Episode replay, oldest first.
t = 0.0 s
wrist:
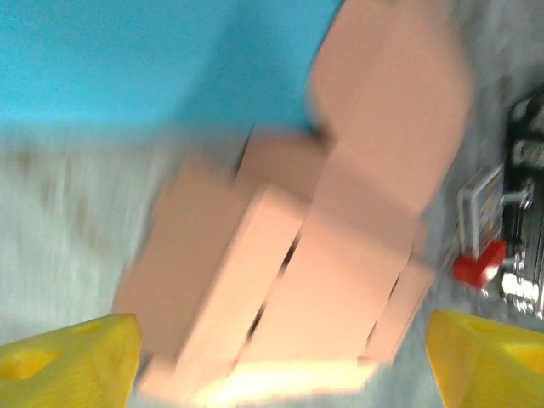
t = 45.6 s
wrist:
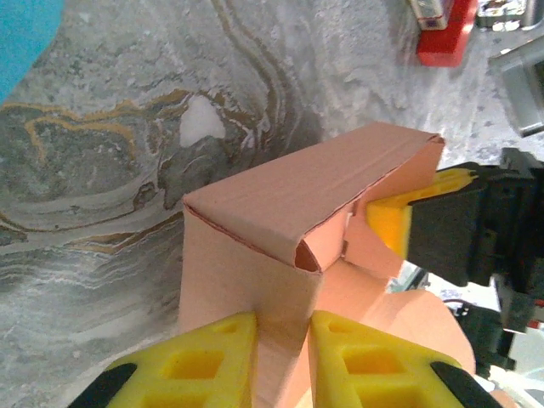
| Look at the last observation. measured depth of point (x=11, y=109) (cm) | 7.9 |
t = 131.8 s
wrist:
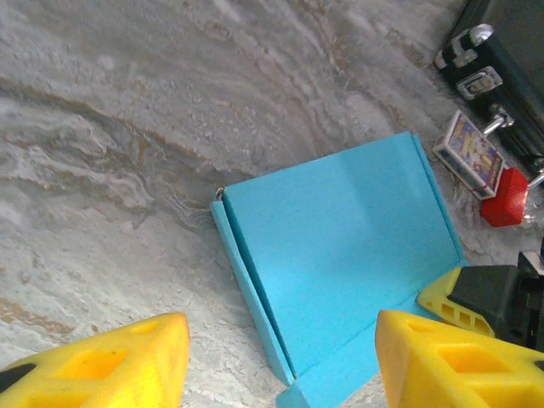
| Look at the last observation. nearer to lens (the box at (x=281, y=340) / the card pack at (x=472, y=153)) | box |
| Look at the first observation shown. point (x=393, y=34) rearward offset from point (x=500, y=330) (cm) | 12.7 |
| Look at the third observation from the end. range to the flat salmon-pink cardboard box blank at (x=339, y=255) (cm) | 22.4 |
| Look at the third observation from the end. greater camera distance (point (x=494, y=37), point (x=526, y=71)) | point (x=526, y=71) |
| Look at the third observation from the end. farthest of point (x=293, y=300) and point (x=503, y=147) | point (x=503, y=147) |
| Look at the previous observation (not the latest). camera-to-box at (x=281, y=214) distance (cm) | 8.6 |
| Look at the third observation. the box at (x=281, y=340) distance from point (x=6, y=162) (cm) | 19.6 |
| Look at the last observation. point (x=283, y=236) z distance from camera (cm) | 22.5 |
